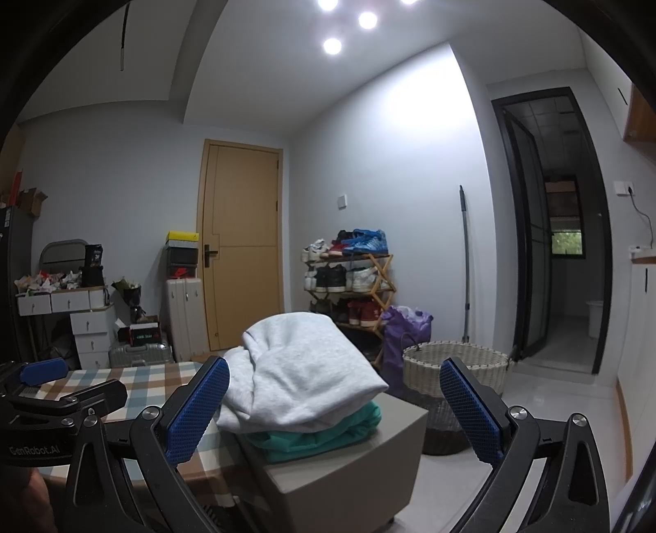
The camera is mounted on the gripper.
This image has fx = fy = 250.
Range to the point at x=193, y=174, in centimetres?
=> 197.0 cm from the camera.
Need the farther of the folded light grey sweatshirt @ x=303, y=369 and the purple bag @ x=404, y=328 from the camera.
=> Farther: the purple bag
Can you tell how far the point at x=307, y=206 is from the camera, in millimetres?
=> Roughly 2222 mm.
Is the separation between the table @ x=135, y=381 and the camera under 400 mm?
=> No.
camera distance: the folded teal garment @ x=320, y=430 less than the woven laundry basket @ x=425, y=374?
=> Yes.
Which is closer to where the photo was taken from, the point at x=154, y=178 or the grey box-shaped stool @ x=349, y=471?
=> That's the grey box-shaped stool @ x=349, y=471.
